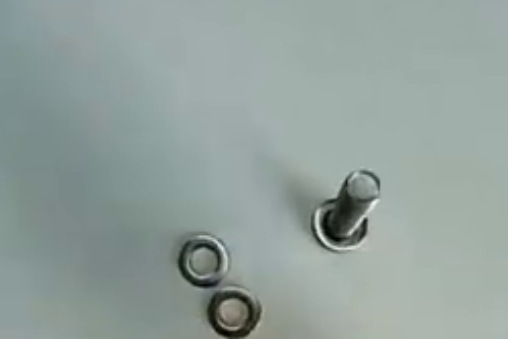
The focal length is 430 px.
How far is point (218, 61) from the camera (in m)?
0.179
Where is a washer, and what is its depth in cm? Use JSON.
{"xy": [198, 244], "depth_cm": 15.9}
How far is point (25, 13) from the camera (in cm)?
19.5
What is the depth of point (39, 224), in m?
0.164
